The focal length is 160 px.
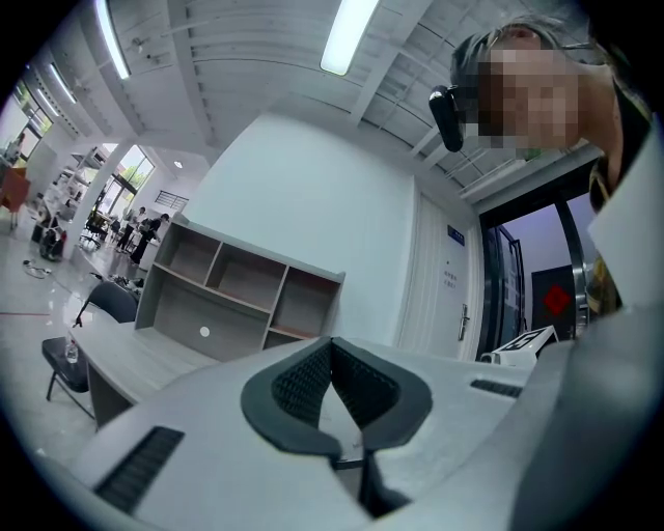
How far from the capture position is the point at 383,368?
6.4cm

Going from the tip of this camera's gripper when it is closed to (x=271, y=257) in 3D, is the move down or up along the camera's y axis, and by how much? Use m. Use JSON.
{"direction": "up", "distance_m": 0.081}

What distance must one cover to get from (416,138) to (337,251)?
60.50 inches

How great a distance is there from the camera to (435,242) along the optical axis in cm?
117.8

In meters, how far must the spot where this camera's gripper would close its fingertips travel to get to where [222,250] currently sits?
0.700

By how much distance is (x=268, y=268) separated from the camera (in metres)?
0.750

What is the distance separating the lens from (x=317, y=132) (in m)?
1.031

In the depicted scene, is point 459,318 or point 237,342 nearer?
point 237,342

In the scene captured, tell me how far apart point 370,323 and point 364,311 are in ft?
0.262

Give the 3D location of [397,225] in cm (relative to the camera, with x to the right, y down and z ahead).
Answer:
(47.4, -27.6, 104.7)

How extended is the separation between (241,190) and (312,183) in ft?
1.429

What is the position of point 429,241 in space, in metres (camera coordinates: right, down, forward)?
(0.801, -0.189, 1.154)

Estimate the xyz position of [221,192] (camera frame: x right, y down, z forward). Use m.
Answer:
(-0.630, -0.413, 0.744)

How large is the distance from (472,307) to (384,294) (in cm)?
111.7

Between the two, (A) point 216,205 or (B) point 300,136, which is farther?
(B) point 300,136

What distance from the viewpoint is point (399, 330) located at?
2.924 ft

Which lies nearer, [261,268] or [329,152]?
[261,268]

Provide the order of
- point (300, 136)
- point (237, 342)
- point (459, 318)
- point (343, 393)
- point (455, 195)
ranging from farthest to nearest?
point (455, 195), point (459, 318), point (300, 136), point (237, 342), point (343, 393)

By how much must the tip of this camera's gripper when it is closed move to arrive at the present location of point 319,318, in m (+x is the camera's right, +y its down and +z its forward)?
(-0.071, 0.228, 0.664)

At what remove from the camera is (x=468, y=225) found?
1.415 m

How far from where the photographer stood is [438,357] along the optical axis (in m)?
0.983

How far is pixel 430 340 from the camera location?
98.4 cm

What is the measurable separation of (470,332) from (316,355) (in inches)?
70.52

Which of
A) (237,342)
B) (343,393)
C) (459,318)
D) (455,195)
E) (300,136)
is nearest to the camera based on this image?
(343,393)

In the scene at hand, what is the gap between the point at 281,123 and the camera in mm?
951

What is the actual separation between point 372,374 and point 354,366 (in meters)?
0.016

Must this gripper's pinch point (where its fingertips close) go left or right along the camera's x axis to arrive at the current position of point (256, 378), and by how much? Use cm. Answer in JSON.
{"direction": "left", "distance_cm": 4.0}
